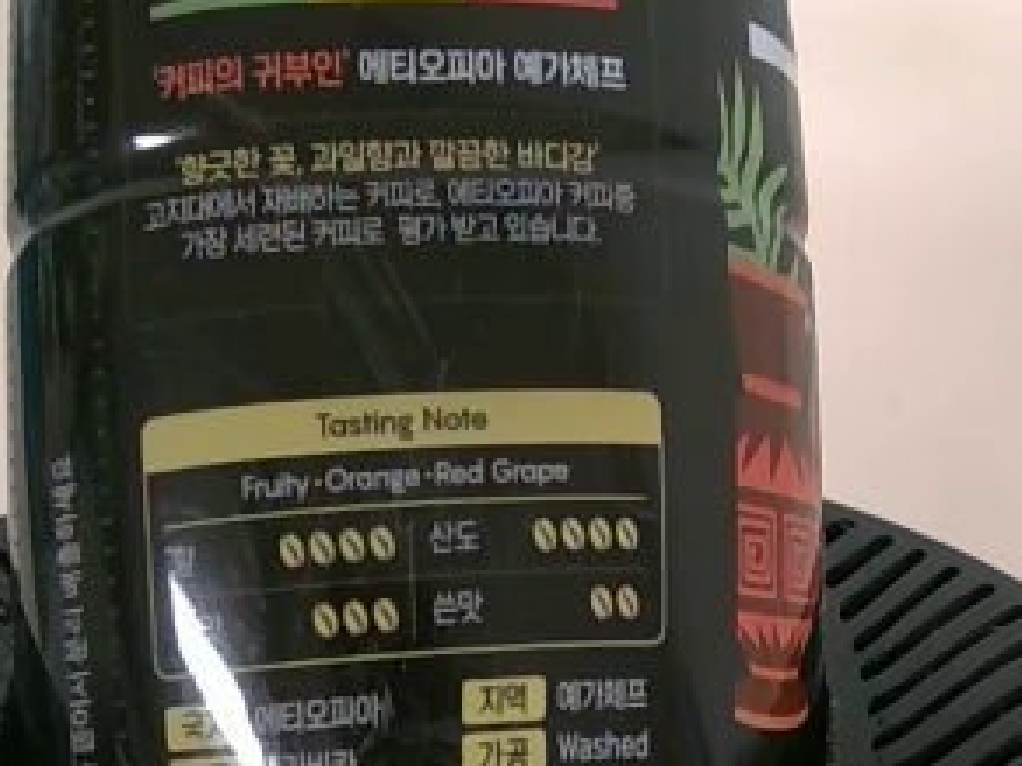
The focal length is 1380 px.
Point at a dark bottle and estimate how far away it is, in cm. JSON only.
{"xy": [418, 369], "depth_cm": 8.5}
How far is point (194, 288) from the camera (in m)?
0.086
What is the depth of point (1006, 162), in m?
0.306
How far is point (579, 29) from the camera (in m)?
0.089
